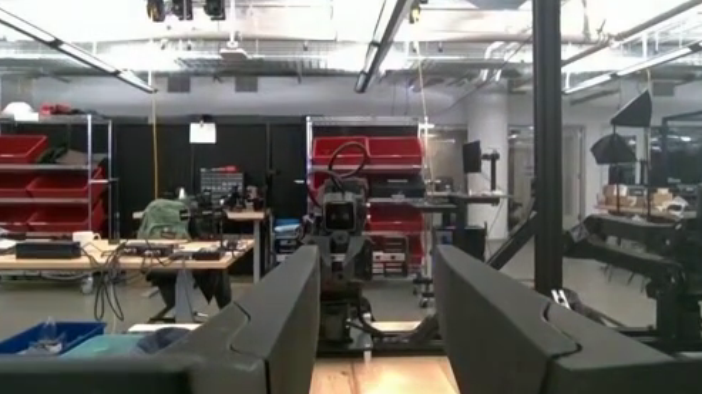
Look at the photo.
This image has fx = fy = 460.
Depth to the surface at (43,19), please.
about 3.69 metres
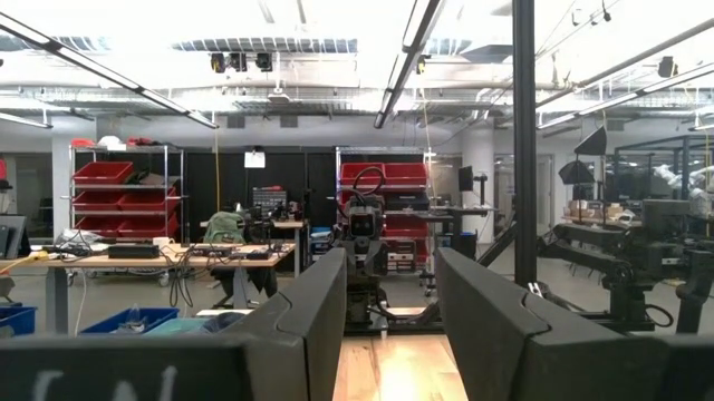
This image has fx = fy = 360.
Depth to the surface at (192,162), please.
about 4.04 metres
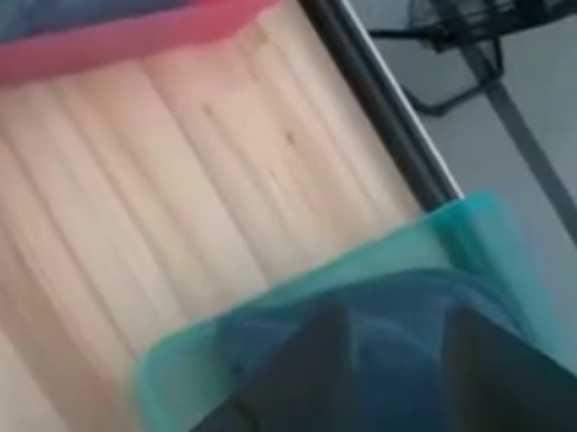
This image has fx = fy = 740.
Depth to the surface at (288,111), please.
about 0.50 metres
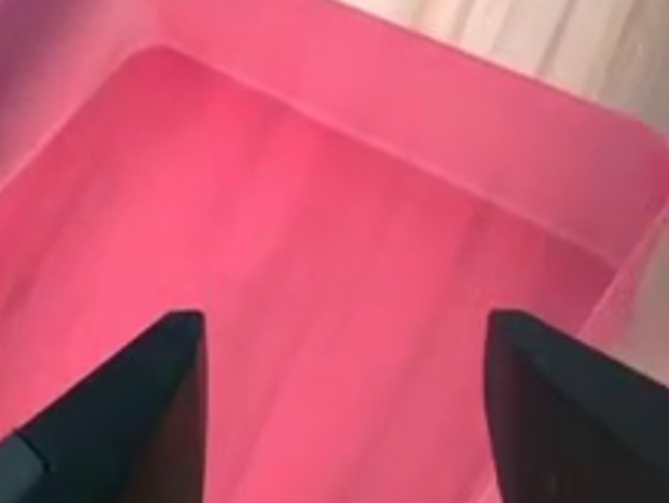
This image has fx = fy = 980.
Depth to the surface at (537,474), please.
about 0.09 metres
